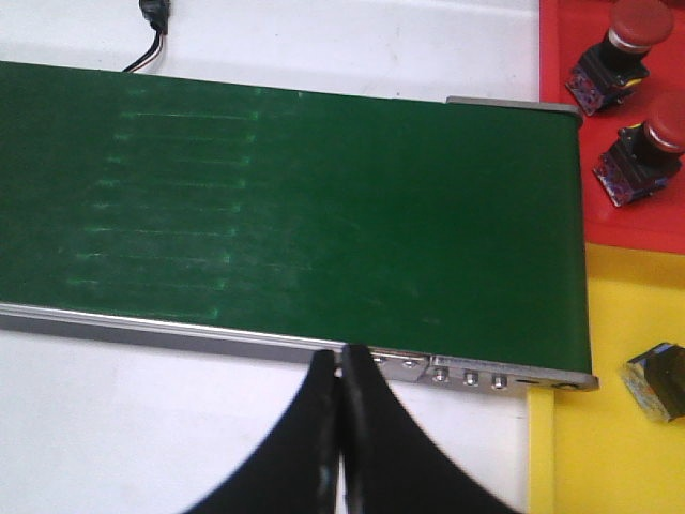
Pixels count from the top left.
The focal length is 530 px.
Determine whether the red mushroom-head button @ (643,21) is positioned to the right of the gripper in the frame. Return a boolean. True
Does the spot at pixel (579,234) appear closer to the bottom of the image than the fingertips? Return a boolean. False
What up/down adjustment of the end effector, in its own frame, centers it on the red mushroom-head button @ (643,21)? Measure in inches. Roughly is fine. up 3
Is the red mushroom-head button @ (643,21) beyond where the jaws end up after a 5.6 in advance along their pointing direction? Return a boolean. True
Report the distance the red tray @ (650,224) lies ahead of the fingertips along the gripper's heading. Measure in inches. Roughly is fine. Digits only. 9
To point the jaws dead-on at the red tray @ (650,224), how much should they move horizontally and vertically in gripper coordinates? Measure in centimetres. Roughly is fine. right 20; down 4
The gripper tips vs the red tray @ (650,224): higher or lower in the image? Lower
